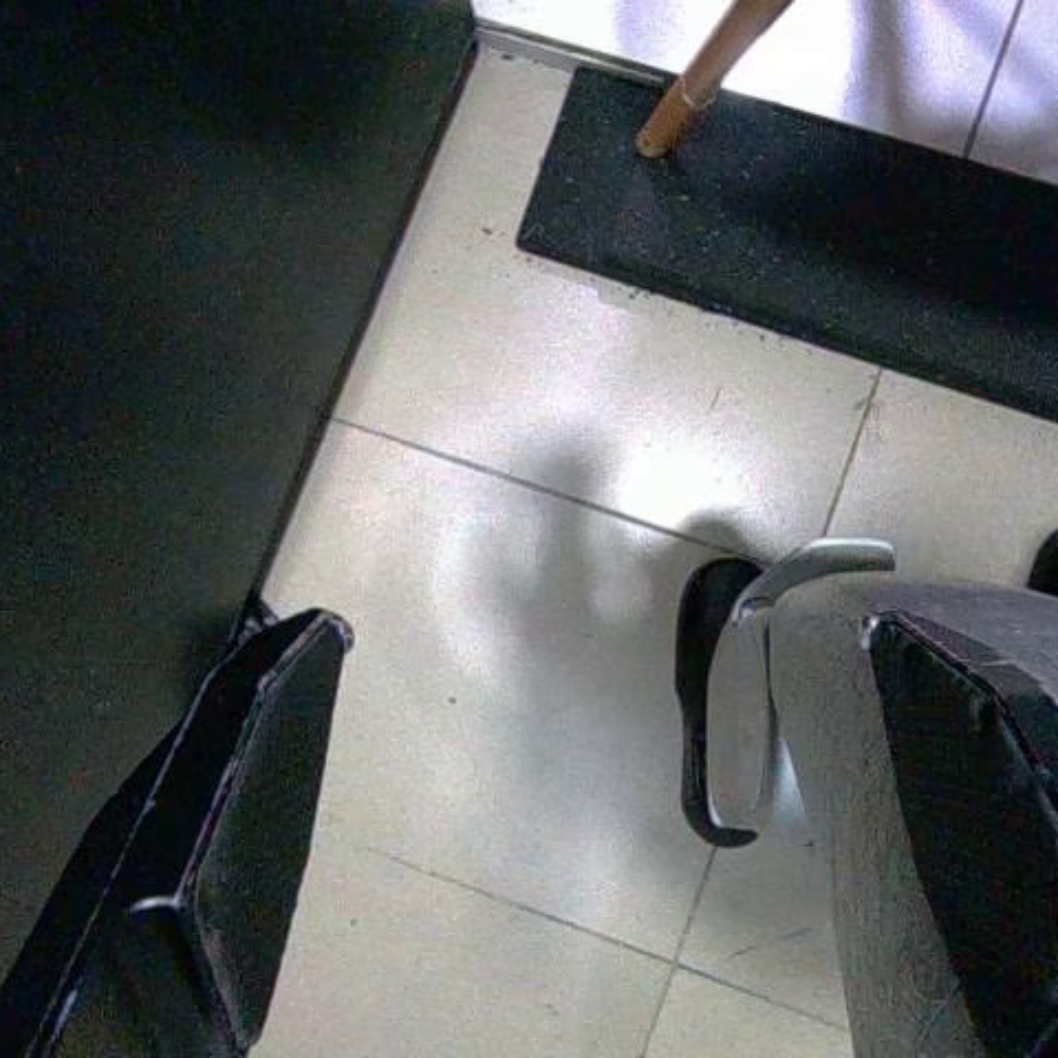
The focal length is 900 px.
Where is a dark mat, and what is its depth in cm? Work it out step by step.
Position in the image: (895, 245)
Edge pixels: (861, 358), (928, 150)
Apparent span = √((928 − 861)² + (358 − 150)²) = 219 px
Real span ≈ 13.6 cm
Depth = focal length × real span / apparent span = 900 × 13.6 / 219 = 55.9 cm
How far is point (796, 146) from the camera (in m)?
0.58
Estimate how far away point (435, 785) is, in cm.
62.4
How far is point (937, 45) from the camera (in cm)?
56.7
